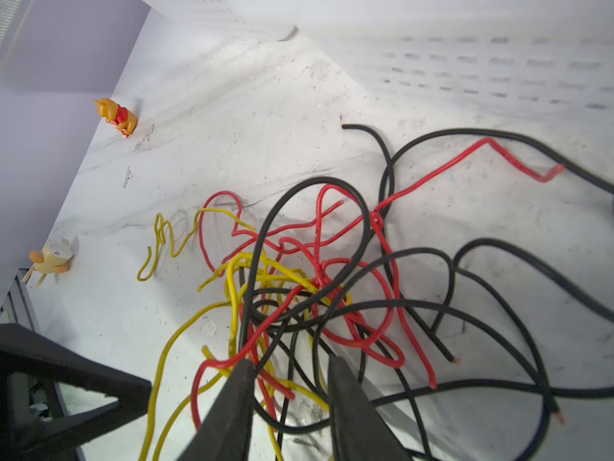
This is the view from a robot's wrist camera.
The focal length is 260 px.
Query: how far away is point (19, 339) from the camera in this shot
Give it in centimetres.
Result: 11.4 cm
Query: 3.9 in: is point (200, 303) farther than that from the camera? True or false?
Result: True
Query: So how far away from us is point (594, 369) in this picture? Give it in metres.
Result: 0.114 m
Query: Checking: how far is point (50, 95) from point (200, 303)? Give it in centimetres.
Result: 45.6 cm
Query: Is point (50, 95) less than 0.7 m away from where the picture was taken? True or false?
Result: True
